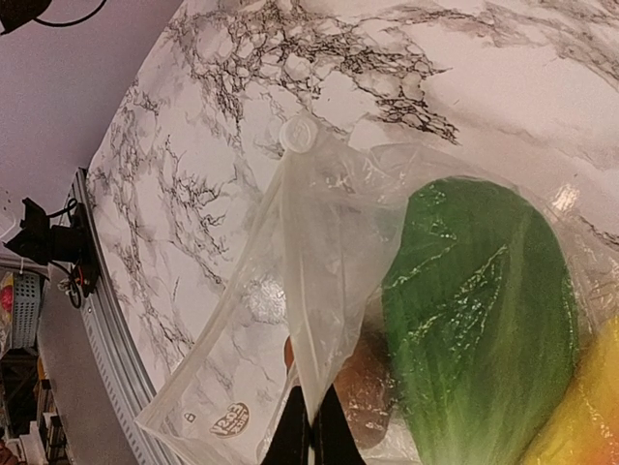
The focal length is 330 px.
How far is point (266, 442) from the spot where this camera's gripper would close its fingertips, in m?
0.193

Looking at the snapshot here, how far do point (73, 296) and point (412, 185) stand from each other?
0.608 meters

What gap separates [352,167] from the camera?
0.227 metres

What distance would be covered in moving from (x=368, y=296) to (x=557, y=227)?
0.121m

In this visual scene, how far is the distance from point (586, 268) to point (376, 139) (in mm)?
161

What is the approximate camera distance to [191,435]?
28.0 cm

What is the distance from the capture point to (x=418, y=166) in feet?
0.669

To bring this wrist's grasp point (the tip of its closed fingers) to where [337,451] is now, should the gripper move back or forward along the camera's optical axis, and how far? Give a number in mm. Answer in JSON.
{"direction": "back", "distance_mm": 33}

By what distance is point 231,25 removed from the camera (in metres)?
0.360

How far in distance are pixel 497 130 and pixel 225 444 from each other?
33.0 centimetres

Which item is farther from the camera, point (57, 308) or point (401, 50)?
point (57, 308)

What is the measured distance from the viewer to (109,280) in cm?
43.4

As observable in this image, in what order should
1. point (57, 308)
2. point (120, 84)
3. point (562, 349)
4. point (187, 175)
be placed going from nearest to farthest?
point (562, 349), point (187, 175), point (120, 84), point (57, 308)

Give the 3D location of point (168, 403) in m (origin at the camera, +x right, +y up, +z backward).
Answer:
(-0.144, -0.188, -0.308)

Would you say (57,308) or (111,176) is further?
(57,308)

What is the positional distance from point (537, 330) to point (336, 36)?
27.0 centimetres

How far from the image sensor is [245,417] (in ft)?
0.820

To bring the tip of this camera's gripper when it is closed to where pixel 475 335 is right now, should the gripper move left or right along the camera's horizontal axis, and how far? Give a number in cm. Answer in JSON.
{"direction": "right", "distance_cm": 8.2}

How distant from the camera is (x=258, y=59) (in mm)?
314

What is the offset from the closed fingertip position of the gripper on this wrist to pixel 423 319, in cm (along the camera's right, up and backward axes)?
(5.8, 0.9, -5.7)

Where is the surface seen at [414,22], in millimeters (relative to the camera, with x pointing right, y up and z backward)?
(89, 163, -218)

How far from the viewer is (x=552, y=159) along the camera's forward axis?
154 mm

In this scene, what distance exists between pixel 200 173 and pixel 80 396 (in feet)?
1.670

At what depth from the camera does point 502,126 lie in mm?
174

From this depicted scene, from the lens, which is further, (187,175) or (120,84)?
(120,84)

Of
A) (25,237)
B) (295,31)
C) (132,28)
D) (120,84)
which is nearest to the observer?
(295,31)

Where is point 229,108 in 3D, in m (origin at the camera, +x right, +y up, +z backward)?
(-0.074, 0.125, -0.325)
